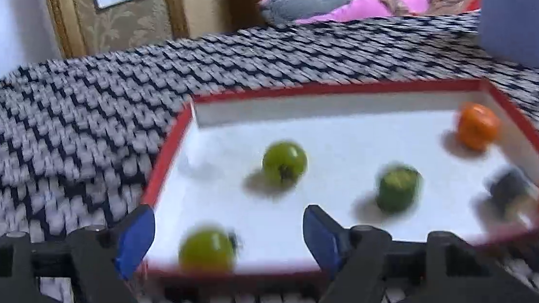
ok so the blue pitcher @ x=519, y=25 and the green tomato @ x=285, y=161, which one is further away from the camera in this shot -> Probably the blue pitcher.
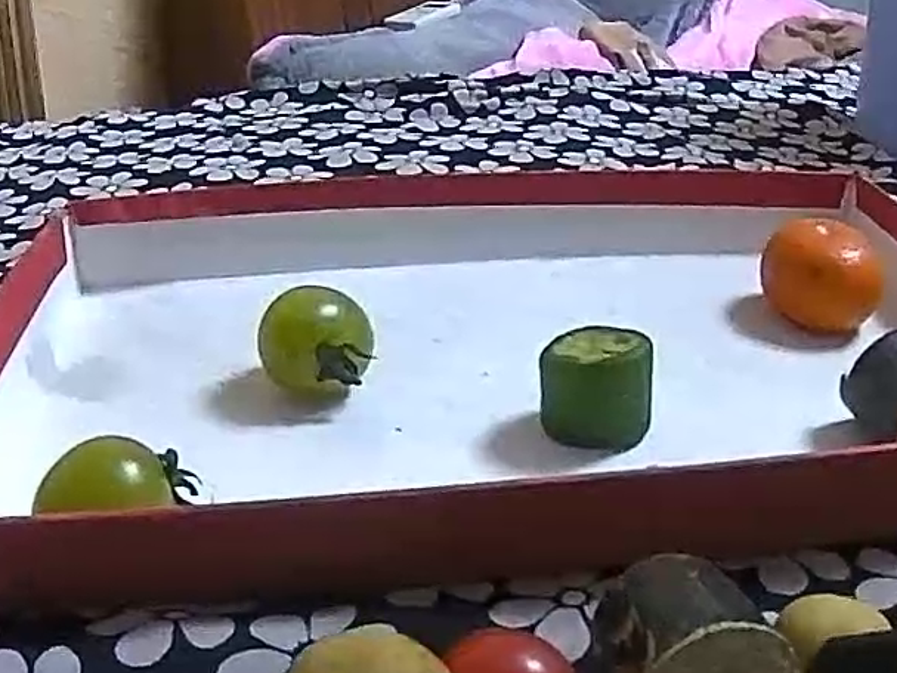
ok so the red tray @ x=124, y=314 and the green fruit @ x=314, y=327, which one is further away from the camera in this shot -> Probably the red tray.
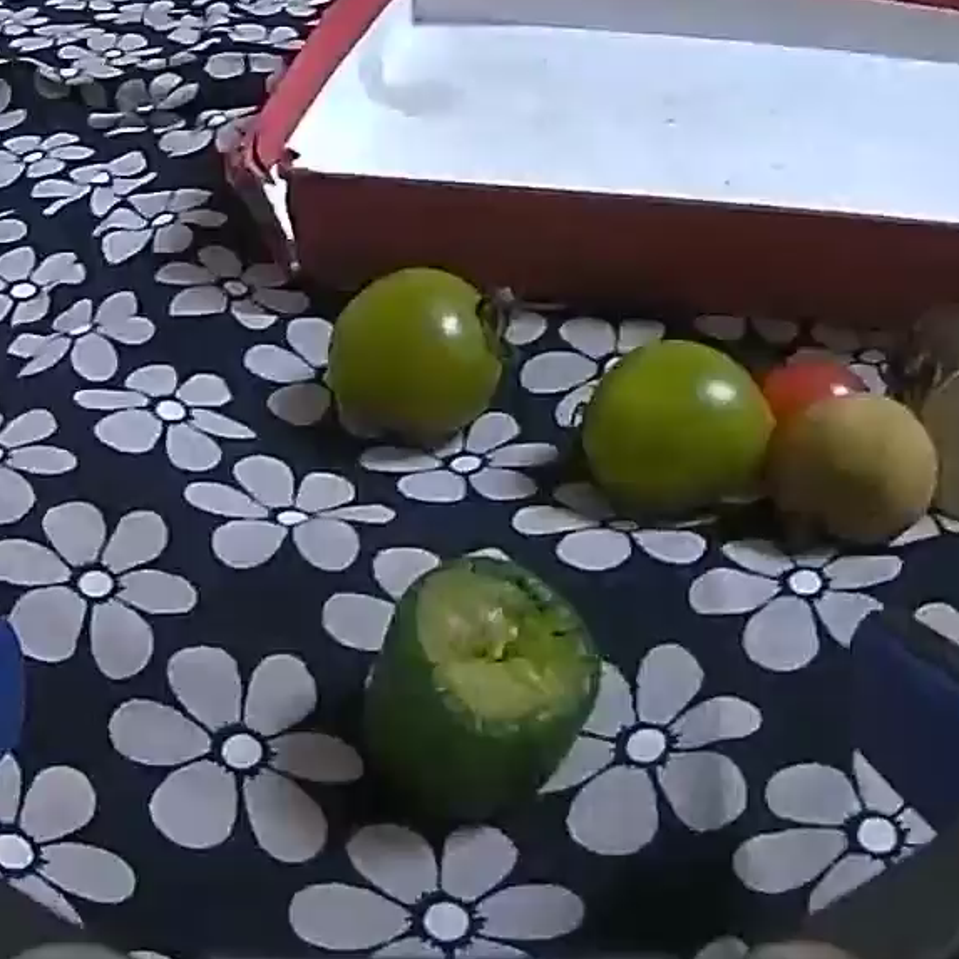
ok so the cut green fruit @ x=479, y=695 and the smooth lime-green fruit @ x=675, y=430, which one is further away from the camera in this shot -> Probably the smooth lime-green fruit.
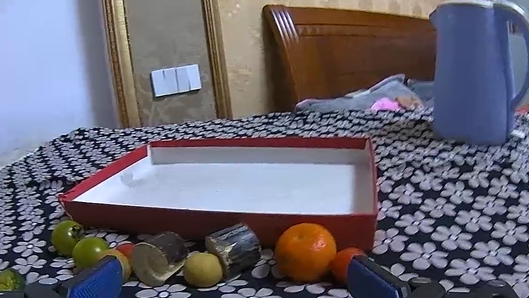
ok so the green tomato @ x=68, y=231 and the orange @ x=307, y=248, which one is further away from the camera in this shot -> Probably the green tomato.
